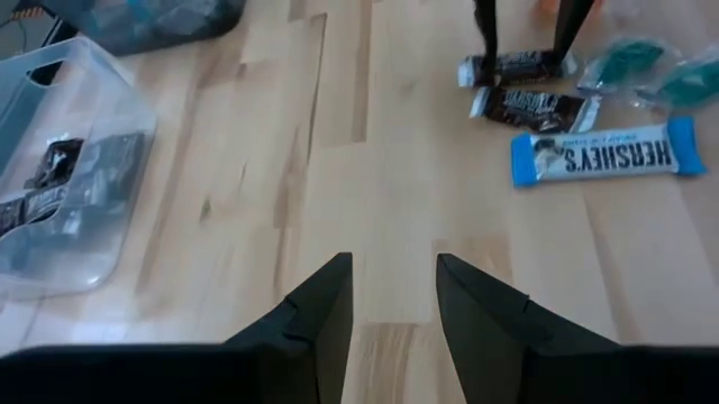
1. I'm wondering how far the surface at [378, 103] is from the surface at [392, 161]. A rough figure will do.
2 in
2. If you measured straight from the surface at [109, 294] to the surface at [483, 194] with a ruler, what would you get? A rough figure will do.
11 in
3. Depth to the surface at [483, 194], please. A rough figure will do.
9 in
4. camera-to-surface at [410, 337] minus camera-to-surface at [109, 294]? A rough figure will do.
-3 in
